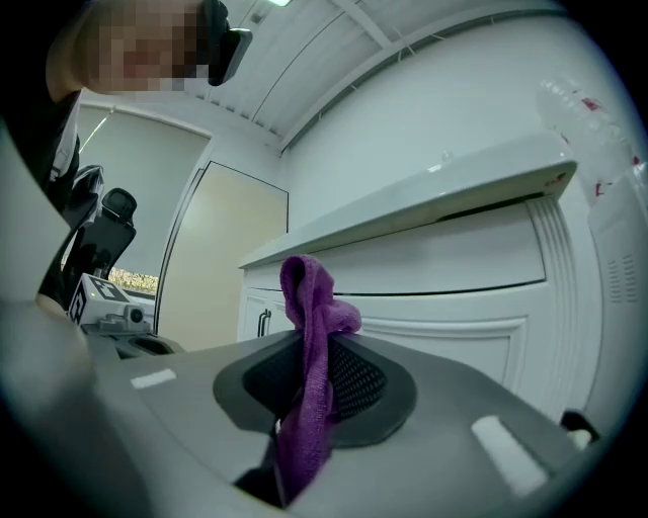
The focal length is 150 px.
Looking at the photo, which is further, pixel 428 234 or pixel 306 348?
pixel 428 234

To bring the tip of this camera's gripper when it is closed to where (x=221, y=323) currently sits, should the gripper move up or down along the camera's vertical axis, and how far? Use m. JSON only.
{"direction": "down", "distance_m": 0.377}

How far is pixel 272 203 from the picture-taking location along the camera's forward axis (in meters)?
1.466

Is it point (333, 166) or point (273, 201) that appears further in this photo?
point (273, 201)

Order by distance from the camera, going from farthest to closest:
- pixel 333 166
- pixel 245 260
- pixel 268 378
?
pixel 333 166 > pixel 245 260 > pixel 268 378

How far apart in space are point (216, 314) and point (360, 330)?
99.6 cm

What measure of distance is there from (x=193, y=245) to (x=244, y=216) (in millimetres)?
488

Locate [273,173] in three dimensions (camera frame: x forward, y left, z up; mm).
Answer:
(1802, 642, 1081)

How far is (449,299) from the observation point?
139 millimetres

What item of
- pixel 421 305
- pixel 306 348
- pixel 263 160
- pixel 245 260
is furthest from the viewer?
pixel 263 160

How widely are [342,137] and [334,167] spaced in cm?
34.3

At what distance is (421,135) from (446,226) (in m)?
0.877

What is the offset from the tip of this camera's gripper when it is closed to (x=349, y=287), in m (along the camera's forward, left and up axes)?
(0.149, -0.053, -0.001)

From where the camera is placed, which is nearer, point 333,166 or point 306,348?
point 306,348

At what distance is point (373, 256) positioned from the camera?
0.770 ft

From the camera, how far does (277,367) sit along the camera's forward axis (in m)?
0.067

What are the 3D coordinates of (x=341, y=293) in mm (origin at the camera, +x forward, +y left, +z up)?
(267, -33, -67)

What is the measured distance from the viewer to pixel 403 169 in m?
0.697

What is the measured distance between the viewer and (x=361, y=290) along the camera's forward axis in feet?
0.777

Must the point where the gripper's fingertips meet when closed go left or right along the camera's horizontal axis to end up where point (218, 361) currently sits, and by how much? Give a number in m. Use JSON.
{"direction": "left", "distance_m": 0.037}

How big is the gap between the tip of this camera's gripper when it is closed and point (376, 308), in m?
0.128

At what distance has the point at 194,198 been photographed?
0.947m

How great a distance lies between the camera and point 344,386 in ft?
0.235

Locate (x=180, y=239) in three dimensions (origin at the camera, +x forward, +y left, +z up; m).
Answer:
(0.813, 0.966, 0.115)

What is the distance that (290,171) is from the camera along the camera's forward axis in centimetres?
176.7

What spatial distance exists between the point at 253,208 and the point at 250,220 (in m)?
0.131

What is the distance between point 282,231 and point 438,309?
1.414 meters
